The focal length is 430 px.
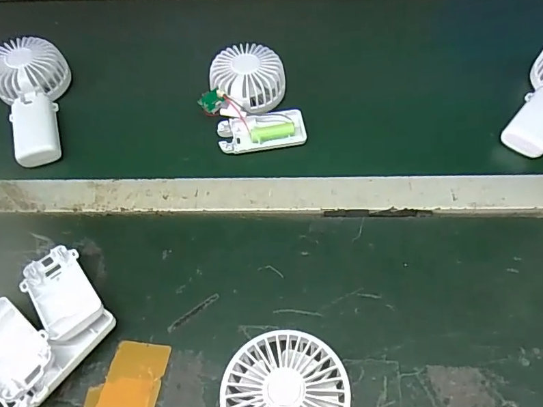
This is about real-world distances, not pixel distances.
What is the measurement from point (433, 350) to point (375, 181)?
0.168 meters

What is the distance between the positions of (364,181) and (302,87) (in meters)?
0.346

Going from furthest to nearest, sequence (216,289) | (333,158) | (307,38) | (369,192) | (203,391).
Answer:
(307,38) > (333,158) > (369,192) > (216,289) > (203,391)

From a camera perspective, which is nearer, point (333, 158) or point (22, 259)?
point (22, 259)

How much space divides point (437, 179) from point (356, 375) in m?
0.214

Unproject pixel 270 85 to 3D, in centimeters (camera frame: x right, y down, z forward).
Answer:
(-0.2, -13.4, 48.7)

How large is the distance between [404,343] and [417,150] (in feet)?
0.863

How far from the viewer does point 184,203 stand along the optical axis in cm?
43.6

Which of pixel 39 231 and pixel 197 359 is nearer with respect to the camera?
pixel 197 359

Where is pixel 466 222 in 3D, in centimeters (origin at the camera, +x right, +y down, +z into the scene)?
(18.8, 1.9, 41.5)

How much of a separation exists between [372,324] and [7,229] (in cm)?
35.4

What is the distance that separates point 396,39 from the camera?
2.309ft

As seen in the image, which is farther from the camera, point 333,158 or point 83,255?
point 333,158

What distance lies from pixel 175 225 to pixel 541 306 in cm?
33.9

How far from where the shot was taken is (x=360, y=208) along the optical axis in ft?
1.395

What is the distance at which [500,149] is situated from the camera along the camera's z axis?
47.9 centimetres

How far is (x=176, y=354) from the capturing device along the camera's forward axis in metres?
0.356

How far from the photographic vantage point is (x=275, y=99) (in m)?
0.501

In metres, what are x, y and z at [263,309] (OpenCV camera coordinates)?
(-0.007, 0.092, 0.377)

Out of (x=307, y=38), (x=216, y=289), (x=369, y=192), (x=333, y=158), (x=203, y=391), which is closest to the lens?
(x=203, y=391)

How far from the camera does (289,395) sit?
0.956ft

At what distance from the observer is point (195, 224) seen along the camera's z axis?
16.81 inches

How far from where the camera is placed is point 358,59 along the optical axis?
720 millimetres
